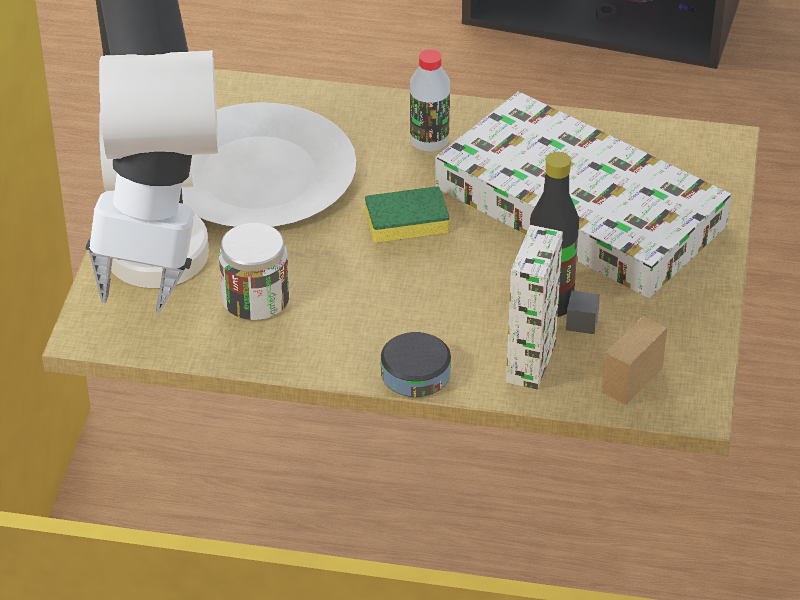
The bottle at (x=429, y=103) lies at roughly 10 ft from the camera.
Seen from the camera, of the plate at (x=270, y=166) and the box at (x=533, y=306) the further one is the plate.
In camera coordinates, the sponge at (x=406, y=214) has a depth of 10 ft.
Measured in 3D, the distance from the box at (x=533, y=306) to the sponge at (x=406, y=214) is 1 ft.
